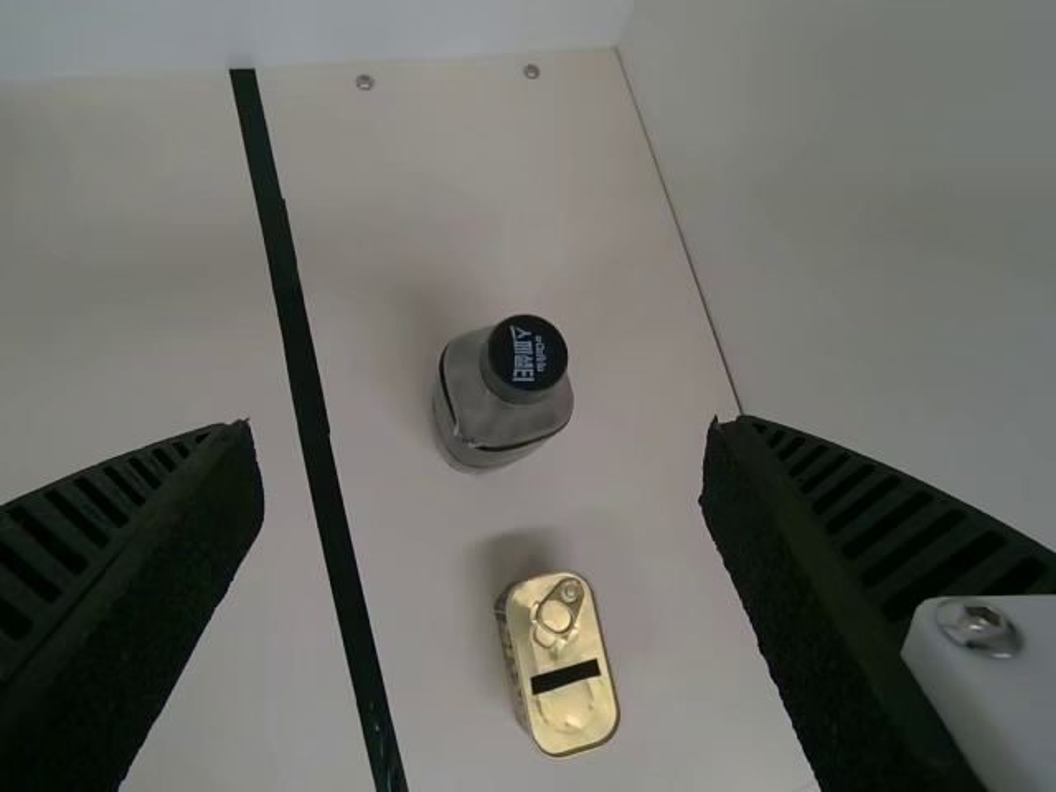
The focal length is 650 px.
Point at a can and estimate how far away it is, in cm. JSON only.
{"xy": [566, 708], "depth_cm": 37.5}
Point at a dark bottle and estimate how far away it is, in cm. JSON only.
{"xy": [504, 388], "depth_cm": 29.9}
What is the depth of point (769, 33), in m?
0.41
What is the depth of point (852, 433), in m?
0.41
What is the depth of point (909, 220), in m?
0.34
